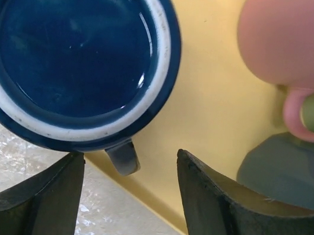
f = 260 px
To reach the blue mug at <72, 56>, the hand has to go left.
